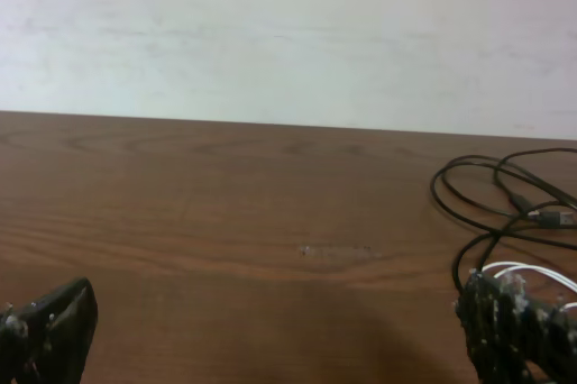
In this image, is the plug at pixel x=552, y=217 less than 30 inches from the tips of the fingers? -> Yes.
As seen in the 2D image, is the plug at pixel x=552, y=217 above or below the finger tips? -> Above.
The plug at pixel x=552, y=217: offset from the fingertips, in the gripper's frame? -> 12.5 inches to the right, then 5.4 inches down, then 11.3 inches forward.
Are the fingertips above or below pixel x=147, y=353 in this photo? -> Above.
